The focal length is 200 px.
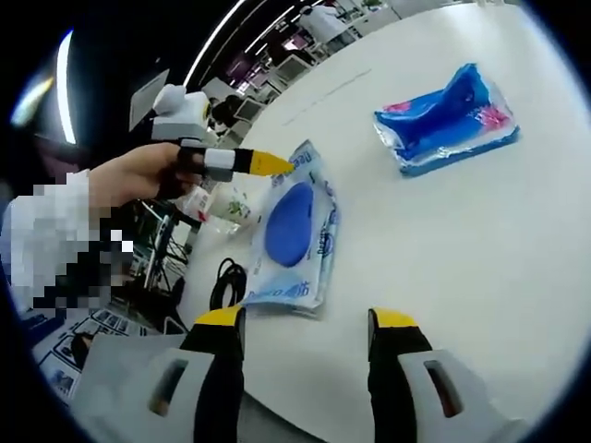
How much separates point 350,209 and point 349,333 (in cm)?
11.3

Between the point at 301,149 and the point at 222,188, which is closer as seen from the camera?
the point at 301,149

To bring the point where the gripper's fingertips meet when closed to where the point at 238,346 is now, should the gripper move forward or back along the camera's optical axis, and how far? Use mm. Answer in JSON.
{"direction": "back", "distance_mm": 49}

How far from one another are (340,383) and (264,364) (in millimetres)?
95

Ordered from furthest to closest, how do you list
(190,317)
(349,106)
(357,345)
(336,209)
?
1. (190,317)
2. (349,106)
3. (336,209)
4. (357,345)

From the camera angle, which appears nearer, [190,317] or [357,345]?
[357,345]

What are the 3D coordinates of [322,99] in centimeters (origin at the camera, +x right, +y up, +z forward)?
(4.6, 30.2, 39.9)

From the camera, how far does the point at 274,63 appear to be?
187.9 centimetres

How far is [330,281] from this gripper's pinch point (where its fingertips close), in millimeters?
38

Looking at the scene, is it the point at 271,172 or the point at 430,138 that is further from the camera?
the point at 271,172

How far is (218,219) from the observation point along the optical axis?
1.159ft

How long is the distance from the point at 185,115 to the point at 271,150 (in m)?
0.30

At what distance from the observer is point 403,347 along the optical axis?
0.07 m

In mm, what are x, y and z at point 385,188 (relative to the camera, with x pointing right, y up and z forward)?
(74, 33, 164)

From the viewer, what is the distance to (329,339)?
13.5 cm

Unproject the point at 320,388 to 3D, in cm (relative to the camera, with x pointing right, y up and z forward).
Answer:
(1.4, -13.0, 11.4)

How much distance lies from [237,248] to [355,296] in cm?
25.1

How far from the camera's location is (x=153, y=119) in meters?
0.15

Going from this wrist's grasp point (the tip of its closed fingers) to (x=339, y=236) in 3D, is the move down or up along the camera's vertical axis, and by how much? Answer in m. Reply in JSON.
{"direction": "up", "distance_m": 0.044}

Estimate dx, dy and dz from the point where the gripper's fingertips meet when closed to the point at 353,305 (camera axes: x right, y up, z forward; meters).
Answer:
(0.026, -0.006, 0.009)

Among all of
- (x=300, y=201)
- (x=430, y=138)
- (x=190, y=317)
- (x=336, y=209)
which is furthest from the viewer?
(x=190, y=317)

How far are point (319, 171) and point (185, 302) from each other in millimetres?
547

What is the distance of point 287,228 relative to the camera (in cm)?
23.0

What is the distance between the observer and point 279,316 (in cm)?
18.5

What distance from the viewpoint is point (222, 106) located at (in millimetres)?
2684

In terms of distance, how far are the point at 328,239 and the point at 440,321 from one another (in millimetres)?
121

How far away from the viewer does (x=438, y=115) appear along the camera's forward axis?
12.6 centimetres
